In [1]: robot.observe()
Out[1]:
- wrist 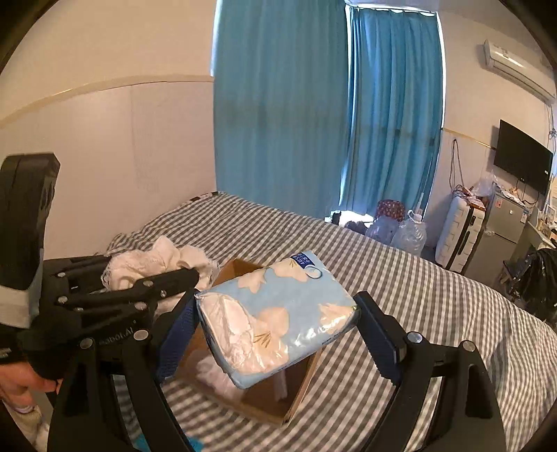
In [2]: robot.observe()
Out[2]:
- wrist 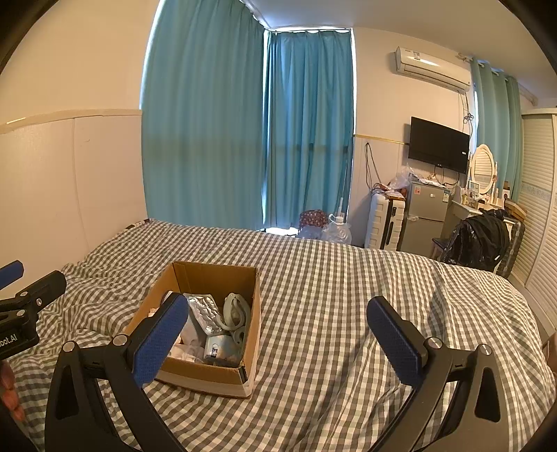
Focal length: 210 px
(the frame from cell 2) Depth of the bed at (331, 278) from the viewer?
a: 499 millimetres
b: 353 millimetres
a
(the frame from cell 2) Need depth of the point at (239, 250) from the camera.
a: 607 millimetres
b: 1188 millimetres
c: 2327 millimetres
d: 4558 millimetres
a
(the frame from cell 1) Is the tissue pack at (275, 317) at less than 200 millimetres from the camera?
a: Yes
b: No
a
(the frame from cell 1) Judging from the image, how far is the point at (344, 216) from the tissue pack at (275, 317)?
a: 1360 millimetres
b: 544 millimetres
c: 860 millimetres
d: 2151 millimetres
d
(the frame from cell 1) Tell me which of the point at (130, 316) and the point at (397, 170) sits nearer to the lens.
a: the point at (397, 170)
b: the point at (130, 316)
b
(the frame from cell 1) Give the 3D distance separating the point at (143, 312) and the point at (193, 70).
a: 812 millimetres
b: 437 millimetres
a
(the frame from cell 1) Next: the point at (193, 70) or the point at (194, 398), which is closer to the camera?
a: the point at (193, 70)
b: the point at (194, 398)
b
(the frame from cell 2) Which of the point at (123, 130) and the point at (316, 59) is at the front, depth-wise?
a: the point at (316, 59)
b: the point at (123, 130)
b
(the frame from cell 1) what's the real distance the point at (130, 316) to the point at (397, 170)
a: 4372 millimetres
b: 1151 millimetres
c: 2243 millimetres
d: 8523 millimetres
c
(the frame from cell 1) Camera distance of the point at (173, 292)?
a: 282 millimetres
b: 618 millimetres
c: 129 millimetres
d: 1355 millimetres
c
